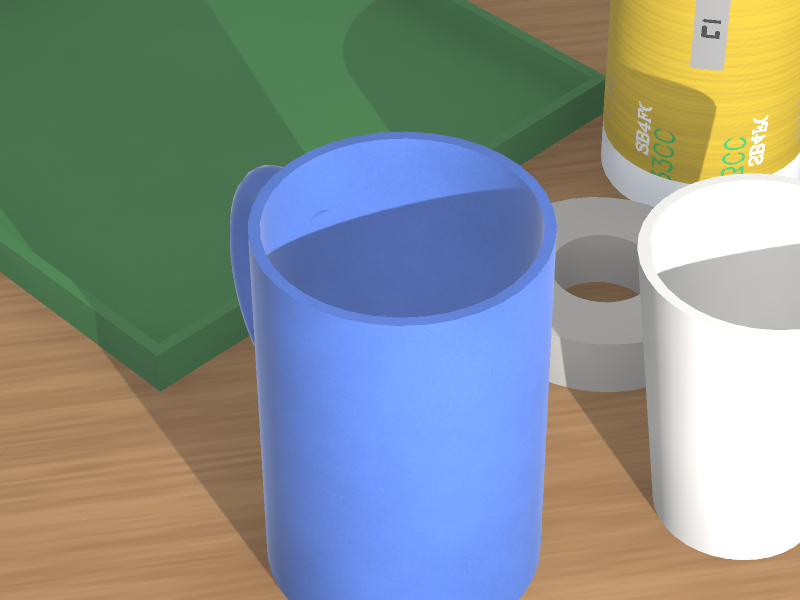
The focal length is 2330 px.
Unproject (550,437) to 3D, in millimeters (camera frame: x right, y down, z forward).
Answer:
(44, 40, 680)

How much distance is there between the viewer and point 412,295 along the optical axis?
2.087ft

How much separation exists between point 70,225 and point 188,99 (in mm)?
77

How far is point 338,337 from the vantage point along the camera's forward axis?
55.3 cm

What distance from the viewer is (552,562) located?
0.643 m

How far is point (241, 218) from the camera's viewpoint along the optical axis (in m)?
0.636

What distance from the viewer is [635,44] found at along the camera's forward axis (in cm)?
72.7

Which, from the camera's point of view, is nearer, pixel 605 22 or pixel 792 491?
pixel 792 491

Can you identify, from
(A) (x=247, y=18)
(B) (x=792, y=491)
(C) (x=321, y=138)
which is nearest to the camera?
(B) (x=792, y=491)

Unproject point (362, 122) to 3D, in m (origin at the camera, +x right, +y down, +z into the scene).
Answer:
(-0.013, -0.061, 0.793)

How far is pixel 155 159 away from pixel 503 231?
20.5 centimetres

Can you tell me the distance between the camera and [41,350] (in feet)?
2.330

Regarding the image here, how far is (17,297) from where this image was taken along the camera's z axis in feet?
2.392

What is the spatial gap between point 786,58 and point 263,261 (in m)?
0.229

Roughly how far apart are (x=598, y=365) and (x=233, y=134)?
0.558 ft

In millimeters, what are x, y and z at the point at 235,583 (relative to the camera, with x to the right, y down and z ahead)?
(-45, 78, 637)

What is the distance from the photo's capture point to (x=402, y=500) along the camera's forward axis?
584 millimetres

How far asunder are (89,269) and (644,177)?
181 millimetres

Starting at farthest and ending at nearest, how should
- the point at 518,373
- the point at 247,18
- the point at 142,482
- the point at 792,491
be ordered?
the point at 247,18
the point at 142,482
the point at 792,491
the point at 518,373

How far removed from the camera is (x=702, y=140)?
0.735 m

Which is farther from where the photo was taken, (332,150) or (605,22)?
(605,22)

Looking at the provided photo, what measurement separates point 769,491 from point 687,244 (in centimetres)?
7.0
